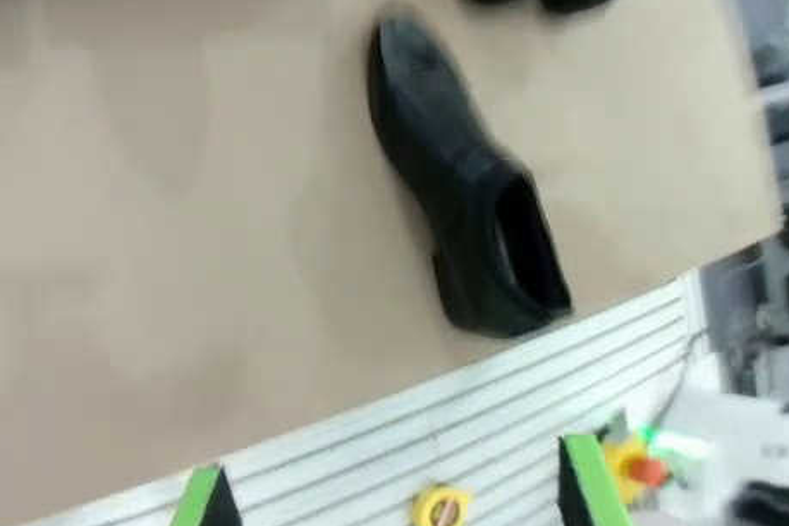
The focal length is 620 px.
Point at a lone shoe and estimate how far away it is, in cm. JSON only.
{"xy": [470, 200], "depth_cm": 41.7}
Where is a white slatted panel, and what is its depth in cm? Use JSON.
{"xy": [403, 458], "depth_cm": 64.2}
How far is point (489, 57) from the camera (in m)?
0.533
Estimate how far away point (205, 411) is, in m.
0.406
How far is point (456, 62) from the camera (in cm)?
51.5
